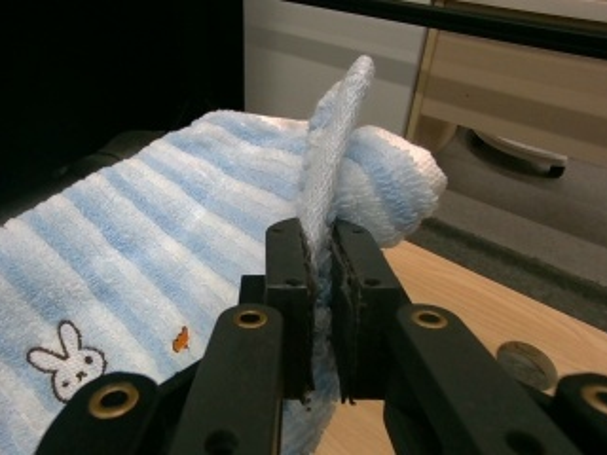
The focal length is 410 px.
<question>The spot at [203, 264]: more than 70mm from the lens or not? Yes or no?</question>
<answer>yes</answer>
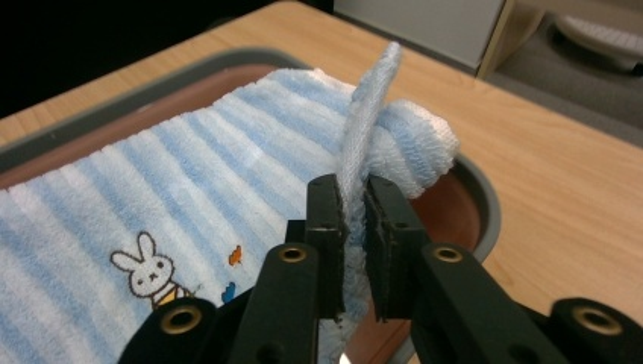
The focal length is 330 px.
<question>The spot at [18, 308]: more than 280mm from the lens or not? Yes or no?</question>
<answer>no</answer>
